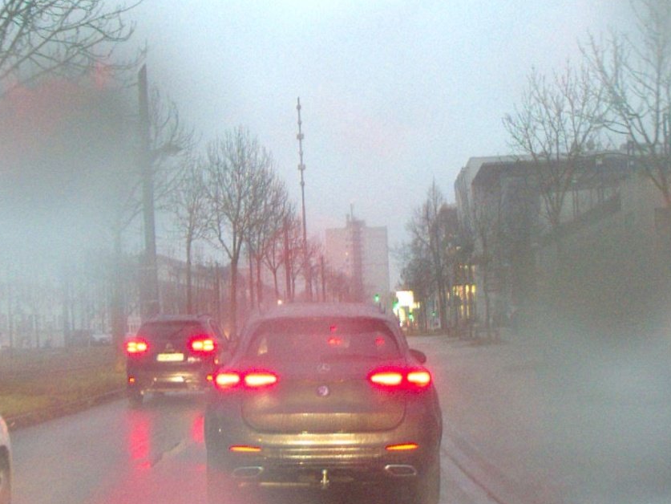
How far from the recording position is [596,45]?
826 inches

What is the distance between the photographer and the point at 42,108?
22590 millimetres

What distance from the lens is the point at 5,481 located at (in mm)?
8813

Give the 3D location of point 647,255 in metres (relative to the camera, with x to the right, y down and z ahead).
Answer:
(10.73, 0.12, 44.50)

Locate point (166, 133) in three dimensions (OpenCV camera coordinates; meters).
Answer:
(-4.42, -2.93, 33.89)

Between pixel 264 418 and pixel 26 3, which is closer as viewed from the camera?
pixel 264 418

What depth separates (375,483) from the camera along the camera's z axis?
9189 mm

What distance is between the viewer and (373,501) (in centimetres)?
924

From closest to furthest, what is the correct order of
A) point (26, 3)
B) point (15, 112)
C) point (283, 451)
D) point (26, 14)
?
point (283, 451)
point (26, 3)
point (26, 14)
point (15, 112)

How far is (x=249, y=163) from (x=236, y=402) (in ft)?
171

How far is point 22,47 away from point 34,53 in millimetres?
1798

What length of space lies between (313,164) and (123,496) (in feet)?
8.60

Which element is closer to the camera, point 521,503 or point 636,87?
point 521,503

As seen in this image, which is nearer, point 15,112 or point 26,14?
point 26,14

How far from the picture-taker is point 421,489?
30.3ft

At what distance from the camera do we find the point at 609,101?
2032 centimetres

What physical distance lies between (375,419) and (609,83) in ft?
39.9

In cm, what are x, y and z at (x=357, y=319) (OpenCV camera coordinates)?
(16, 46, 942)

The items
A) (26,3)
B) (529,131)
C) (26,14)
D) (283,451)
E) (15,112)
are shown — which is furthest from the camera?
(529,131)

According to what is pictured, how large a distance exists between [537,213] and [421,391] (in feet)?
80.1

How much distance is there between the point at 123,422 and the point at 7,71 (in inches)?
542

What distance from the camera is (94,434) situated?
906 centimetres

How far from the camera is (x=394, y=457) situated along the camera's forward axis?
9.22 metres
